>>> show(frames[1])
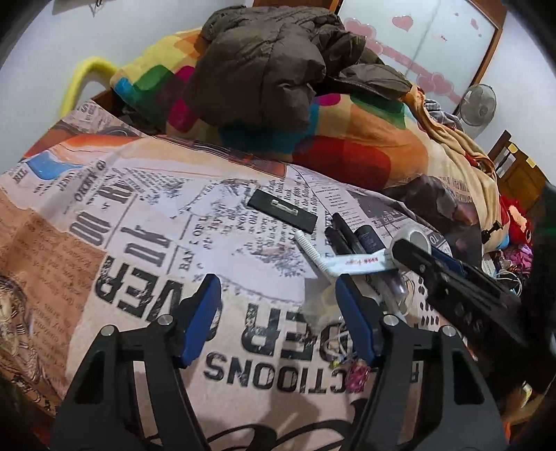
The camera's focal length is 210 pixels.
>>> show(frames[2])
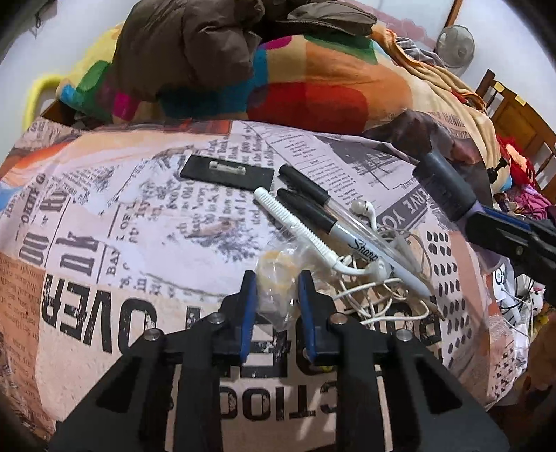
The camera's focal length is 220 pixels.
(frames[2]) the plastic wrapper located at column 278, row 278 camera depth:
11.3 cm
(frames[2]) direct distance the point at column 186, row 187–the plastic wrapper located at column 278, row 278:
10.2 cm
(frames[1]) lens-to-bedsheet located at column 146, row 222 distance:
18.2 cm
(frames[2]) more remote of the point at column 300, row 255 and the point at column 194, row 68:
The point at column 194, row 68
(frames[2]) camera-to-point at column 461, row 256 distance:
16.5 cm
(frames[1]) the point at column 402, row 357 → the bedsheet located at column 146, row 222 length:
22.1 cm
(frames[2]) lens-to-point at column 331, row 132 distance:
28.6 cm
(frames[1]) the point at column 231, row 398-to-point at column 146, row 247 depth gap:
5.4 cm
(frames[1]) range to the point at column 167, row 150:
25.1 cm
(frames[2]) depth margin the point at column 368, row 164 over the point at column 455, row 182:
11.3 cm
